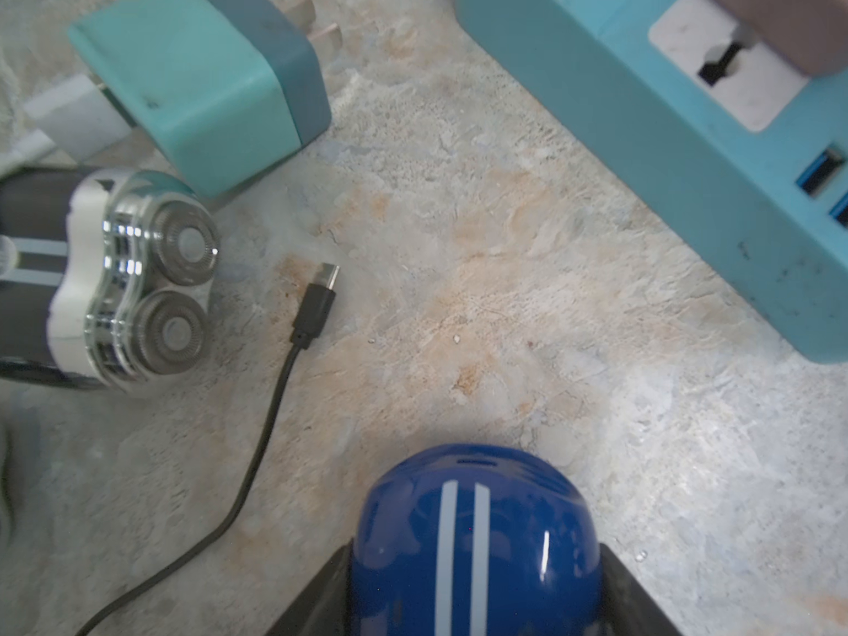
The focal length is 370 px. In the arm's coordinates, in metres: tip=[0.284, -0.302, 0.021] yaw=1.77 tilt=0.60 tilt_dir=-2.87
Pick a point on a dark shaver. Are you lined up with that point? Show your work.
Dark shaver: at (134, 274)
Spot straight below the gripper: (476, 557)
Gap right in the picture ≈ -0.080 m
Gap up in the picture ≈ 0.065 m
Picture right, in the arm's axes = (cos(yaw), sin(yaw)) = (cos(1.77), sin(1.77)) = (-0.198, 0.980)
Picture up, in the arm's axes = (-sin(yaw), cos(yaw)) = (-0.980, -0.198)
Move = gap right · picture right + gap up · picture up = -0.080 · (-0.198, 0.980) + 0.065 · (-0.980, -0.198) = (-0.048, -0.091) m
Goal = tip + move = (0.284, -0.302) + (-0.048, -0.091) = (0.236, -0.393) m
Distance to move = √((-0.048)² + (-0.091)²) = 0.103 m
Lined up (within 0.02 m)? 0.103 ≥ 0.02, so no
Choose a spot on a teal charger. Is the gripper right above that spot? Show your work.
Teal charger: at (202, 86)
Spot straight below the gripper: (476, 557)
Gap right in the picture ≈ -0.064 m
Gap up in the picture ≈ 0.108 m
Picture right, in the arm's axes = (cos(yaw), sin(yaw)) = (cos(1.77), sin(1.77)) = (-0.198, 0.980)
Picture up, in the arm's axes = (-sin(yaw), cos(yaw)) = (-0.980, -0.198)
Move = gap right · picture right + gap up · picture up = -0.064 · (-0.198, 0.980) + 0.108 · (-0.980, -0.198) = (-0.093, -0.084) m
Goal = tip + move = (0.284, -0.302) + (-0.093, -0.084) = (0.191, -0.386) m
Distance to move = √((-0.093)² + (-0.084)²) = 0.125 m
Lined up (within 0.02 m)? 0.125 ≥ 0.02, so no
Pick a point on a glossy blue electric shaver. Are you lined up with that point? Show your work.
Glossy blue electric shaver: at (478, 545)
Spot straight below the gripper: (476, 557)
Gap right in the picture ≈ 0.002 m
Gap up in the picture ≈ 0.012 m
Picture right, in the arm's axes = (cos(yaw), sin(yaw)) = (cos(1.77), sin(1.77)) = (-0.198, 0.980)
Picture up, in the arm's axes = (-sin(yaw), cos(yaw)) = (-0.980, -0.198)
Move = gap right · picture right + gap up · picture up = 0.002 · (-0.198, 0.980) + 0.012 · (-0.980, -0.198) = (-0.012, 0.000) m
Goal = tip + move = (0.284, -0.302) + (-0.012, 0.000) = (0.272, -0.302) m
Distance to move = √((-0.012)² + 0.000²) = 0.012 m
Lined up (within 0.02 m)? 0.012 < 0.02, so yes
